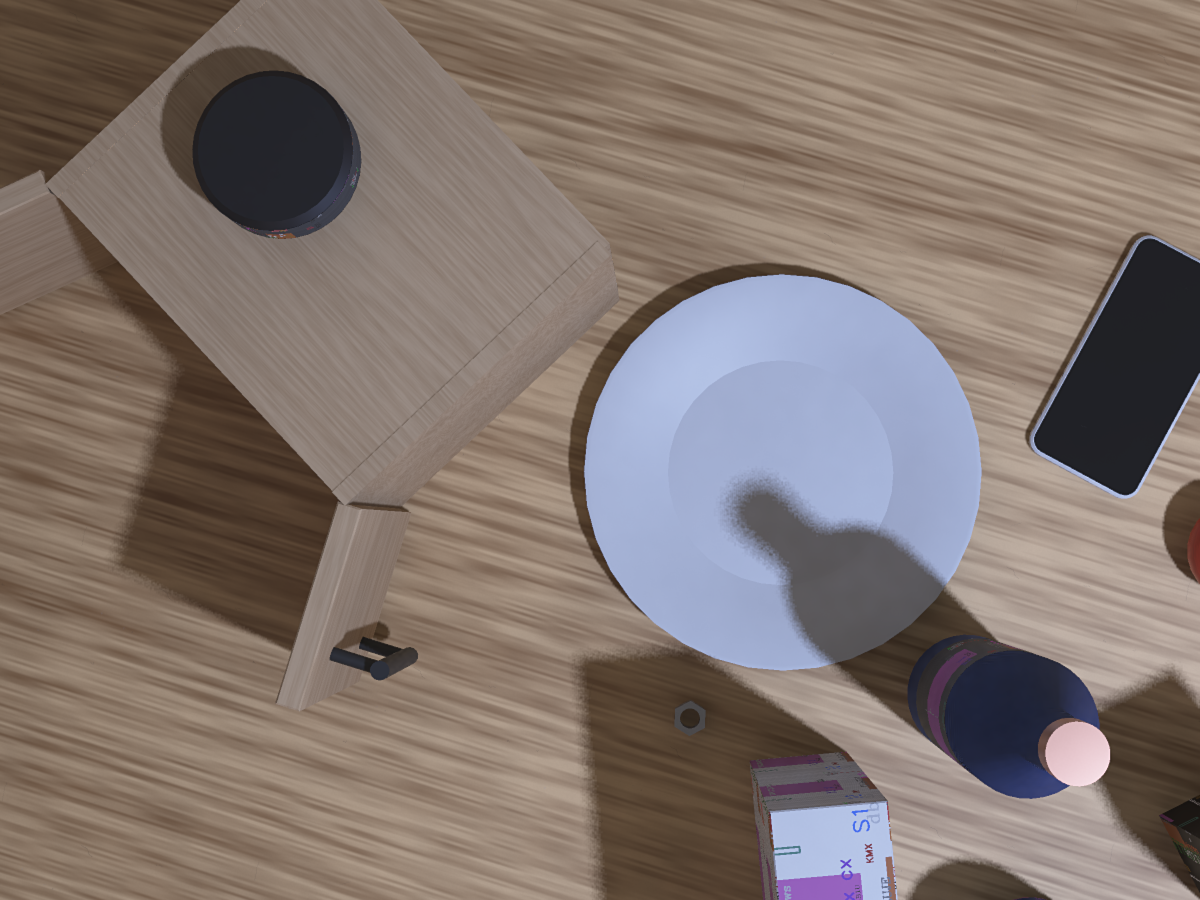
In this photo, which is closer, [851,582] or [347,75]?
[347,75]

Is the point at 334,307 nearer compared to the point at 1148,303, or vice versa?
the point at 334,307

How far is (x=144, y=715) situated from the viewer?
1149 millimetres

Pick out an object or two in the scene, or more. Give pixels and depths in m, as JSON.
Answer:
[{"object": "phone", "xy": [1127, 373], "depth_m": 1.129}, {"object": "nut", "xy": [686, 728], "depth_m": 1.127}]

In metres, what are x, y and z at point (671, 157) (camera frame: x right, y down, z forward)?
(0.046, -0.190, 1.154)

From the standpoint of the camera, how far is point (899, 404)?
113.3 cm

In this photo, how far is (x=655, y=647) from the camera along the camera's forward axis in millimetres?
1140

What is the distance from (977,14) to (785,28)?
0.124 m

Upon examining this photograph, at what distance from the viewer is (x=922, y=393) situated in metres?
1.127

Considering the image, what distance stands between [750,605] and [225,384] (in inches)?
14.49

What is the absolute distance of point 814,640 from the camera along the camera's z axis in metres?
1.120

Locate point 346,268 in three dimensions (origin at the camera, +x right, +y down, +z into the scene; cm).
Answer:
(-13.7, -9.8, 96.3)

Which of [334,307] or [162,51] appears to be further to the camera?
[162,51]

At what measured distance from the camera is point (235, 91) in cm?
93.4

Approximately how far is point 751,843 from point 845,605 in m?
0.163

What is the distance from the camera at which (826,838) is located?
0.926 meters

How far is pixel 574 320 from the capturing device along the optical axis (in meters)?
1.061

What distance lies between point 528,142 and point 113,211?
11.68 inches
